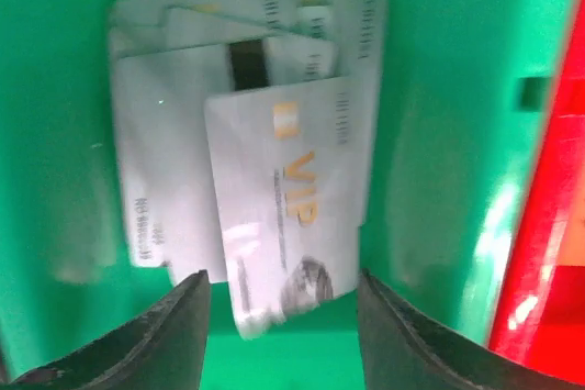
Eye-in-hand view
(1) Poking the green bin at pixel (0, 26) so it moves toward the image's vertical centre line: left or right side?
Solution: Left
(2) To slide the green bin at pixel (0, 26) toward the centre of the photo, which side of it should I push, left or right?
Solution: Left
